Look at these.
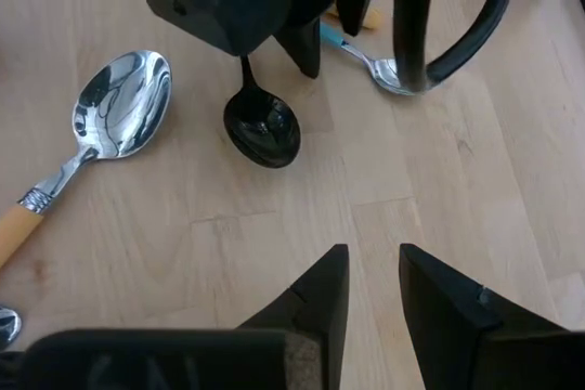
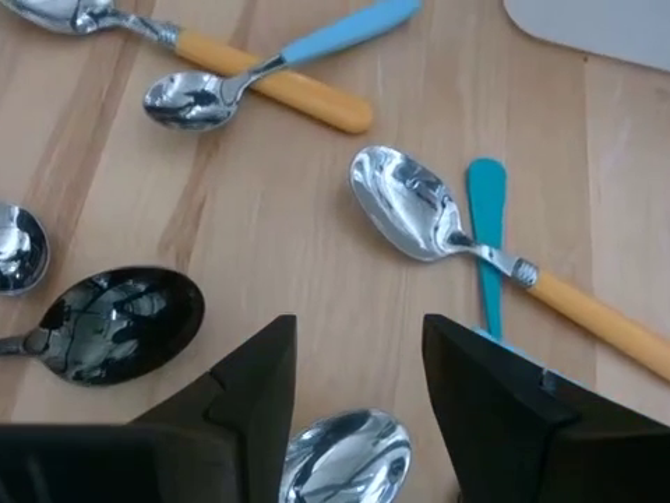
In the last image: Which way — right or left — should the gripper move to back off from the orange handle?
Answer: Left.
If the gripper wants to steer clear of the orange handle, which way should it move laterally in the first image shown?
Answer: Right.
